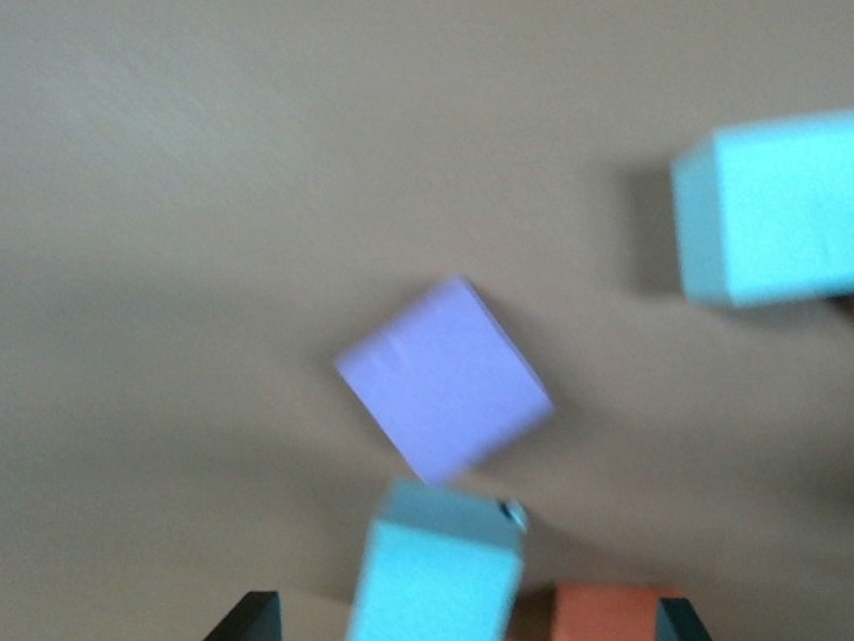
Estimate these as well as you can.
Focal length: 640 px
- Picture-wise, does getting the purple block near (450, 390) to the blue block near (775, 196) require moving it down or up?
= up
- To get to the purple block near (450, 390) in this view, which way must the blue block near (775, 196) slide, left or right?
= left
